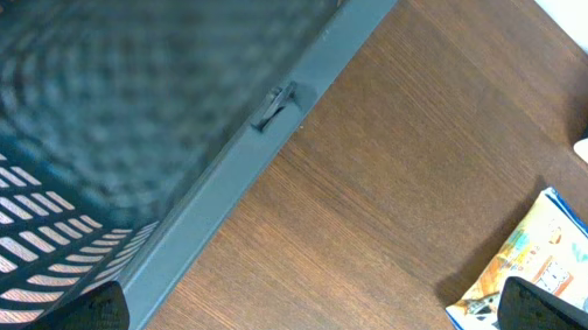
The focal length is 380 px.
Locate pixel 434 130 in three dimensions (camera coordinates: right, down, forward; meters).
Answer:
(0.180, -0.045, 0.475)

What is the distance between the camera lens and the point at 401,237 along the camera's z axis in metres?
0.45

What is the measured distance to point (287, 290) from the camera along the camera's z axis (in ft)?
1.39

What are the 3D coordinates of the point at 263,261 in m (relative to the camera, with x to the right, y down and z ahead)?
(-0.034, 0.107, 0.423)

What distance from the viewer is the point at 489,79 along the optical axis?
1.633ft

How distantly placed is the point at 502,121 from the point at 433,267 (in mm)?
218

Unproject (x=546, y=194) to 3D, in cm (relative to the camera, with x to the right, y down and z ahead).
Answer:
(33.7, 3.9, 48.4)

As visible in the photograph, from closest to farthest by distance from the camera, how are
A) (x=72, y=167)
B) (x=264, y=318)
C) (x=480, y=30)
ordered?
(x=72, y=167) → (x=264, y=318) → (x=480, y=30)

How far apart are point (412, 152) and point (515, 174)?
15.3 centimetres

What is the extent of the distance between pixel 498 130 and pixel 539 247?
0.16m

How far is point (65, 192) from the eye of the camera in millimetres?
369

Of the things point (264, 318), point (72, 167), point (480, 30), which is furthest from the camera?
point (480, 30)

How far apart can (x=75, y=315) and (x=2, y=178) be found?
32.2cm

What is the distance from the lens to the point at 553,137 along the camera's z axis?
0.51 meters

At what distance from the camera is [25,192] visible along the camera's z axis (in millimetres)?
331

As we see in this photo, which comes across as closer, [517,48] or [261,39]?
[261,39]

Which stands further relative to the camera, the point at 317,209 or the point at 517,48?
the point at 517,48

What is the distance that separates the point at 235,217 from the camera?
1.381ft

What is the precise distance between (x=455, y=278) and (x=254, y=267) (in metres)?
0.25

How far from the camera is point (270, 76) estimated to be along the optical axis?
1.360ft

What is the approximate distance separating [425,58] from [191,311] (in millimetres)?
412

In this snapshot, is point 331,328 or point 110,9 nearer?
point 110,9

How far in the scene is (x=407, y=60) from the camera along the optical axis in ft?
1.57
